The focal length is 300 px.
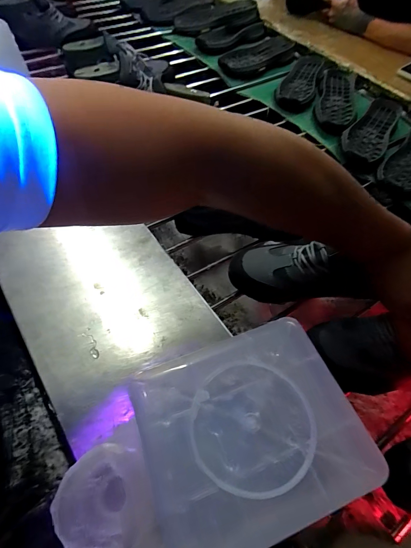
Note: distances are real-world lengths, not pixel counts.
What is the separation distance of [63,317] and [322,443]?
362 millimetres

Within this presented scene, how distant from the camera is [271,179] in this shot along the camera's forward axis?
9.74 inches

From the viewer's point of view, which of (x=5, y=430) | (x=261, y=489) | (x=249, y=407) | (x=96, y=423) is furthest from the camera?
(x=5, y=430)

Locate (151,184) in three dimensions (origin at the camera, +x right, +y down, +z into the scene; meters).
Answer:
(-0.039, -0.064, 0.220)

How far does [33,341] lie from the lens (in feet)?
1.315

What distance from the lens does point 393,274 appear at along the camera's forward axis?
1.156ft

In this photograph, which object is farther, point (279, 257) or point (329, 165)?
point (279, 257)

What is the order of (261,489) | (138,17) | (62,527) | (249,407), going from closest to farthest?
(261,489) < (249,407) < (62,527) < (138,17)

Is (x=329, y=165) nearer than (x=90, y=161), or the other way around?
(x=90, y=161)

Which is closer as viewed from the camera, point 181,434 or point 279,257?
point 181,434

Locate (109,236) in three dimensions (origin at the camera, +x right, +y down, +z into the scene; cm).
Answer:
(-16.1, -6.2, 50.9)

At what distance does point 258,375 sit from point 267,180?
15.4 cm

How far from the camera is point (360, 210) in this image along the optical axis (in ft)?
0.999

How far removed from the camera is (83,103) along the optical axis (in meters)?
0.195

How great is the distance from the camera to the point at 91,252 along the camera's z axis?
0.492 meters

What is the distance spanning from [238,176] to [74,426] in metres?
0.331

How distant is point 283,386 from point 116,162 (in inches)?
7.81

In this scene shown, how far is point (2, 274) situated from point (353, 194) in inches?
18.87

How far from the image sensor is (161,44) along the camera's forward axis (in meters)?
1.060

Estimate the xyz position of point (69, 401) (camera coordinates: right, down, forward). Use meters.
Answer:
(-0.168, 0.158, 0.363)

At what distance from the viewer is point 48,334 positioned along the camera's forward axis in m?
0.407

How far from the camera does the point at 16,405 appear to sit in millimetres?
437

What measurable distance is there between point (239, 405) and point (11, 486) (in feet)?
1.157
